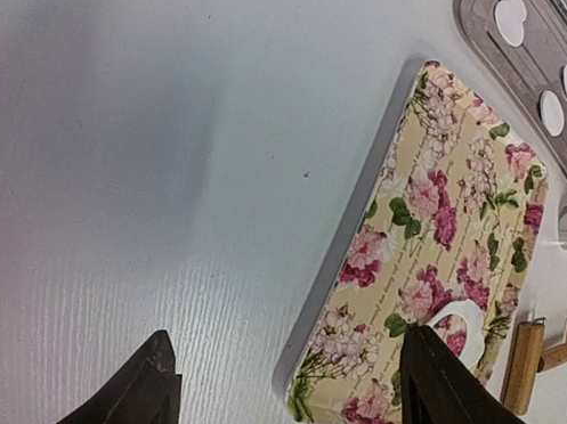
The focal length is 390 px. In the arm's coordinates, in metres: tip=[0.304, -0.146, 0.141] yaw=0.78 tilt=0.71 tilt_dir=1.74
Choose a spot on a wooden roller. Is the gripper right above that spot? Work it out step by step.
Wooden roller: pixel (531, 360)
Spot straight below the gripper: (186, 267)
Error right in the image ~ 0.330 m
Error up in the image ~ -0.136 m
Image right, in the arm's axes = (cos(yaw), sin(yaw)) = (cos(0.78), sin(0.78)) = (0.711, 0.703)
Image up, in the arm's axes = (-sin(yaw), cos(yaw)) = (-0.703, 0.711)
Move = error right * image right + error up * image up = 0.330 * (0.711, 0.703) + (-0.136) * (-0.703, 0.711) = (0.330, 0.135) m
Target = tip + move = (0.304, -0.146) + (0.330, 0.135) = (0.634, -0.011) m
Length of the move = sqrt(0.330**2 + 0.135**2) = 0.357 m
Lined up (within 0.02 m)? 0.357 >= 0.02, so no
